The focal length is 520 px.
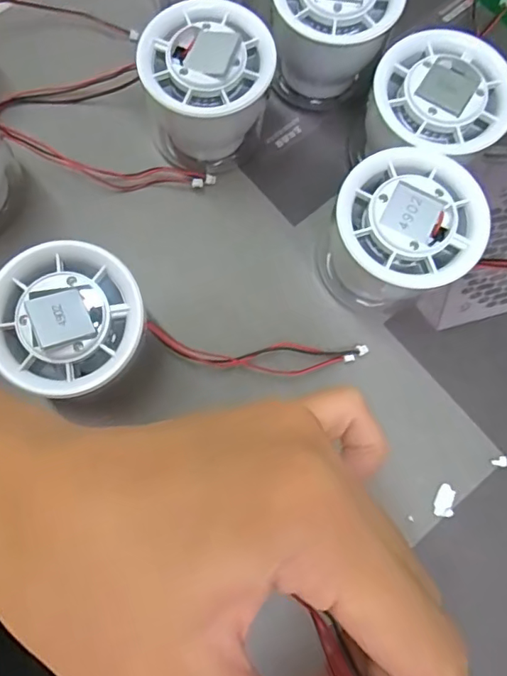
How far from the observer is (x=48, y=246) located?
19.0 centimetres

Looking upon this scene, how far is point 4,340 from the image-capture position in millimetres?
184

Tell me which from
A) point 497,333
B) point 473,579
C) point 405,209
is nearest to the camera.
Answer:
point 405,209

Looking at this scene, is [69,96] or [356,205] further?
[69,96]

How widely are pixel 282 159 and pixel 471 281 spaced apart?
0.11m

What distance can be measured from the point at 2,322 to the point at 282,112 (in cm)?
17.7

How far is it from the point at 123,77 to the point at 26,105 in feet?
0.18

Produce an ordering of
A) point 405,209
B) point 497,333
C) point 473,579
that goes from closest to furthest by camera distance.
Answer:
point 405,209 → point 473,579 → point 497,333

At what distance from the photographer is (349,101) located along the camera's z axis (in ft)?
0.90

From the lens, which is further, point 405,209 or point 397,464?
point 397,464

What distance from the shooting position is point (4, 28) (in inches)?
10.57

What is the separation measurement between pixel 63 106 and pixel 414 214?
0.19m

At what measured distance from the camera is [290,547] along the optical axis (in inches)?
4.00

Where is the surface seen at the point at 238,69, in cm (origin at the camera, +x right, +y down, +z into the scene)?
(-0.6, -11.2, 21.3)

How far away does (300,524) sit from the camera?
0.10 m

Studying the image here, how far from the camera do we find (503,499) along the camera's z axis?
0.24 m

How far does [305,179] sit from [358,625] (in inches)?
8.18

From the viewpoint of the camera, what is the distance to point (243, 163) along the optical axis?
0.26 meters

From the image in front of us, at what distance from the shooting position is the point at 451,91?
8.44 inches

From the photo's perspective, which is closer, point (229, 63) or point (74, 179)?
point (229, 63)

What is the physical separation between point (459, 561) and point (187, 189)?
207mm

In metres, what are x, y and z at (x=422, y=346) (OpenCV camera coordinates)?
(0.077, 0.004, 0.248)

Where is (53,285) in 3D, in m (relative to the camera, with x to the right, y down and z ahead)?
(-0.073, -0.019, 0.185)
